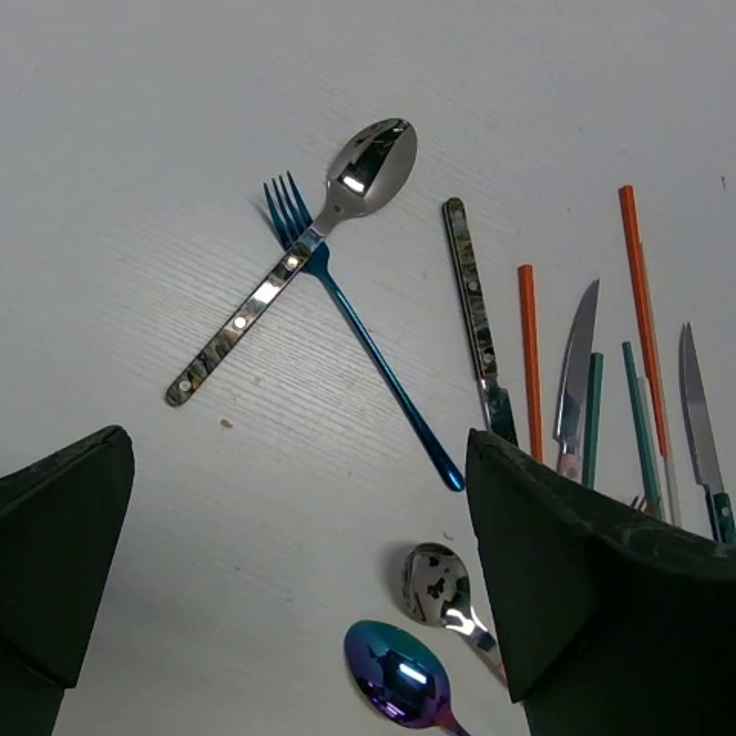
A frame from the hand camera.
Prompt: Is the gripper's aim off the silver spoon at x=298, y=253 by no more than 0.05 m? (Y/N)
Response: N

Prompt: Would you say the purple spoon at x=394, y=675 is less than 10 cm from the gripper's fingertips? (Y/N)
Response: N

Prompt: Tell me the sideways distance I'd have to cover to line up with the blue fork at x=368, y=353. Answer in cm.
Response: 3.5 cm right

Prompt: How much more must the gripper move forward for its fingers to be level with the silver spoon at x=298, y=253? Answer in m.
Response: 0.192 m

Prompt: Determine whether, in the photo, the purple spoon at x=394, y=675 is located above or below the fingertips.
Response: below

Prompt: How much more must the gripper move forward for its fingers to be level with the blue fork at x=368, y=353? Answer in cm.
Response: 15.8 cm

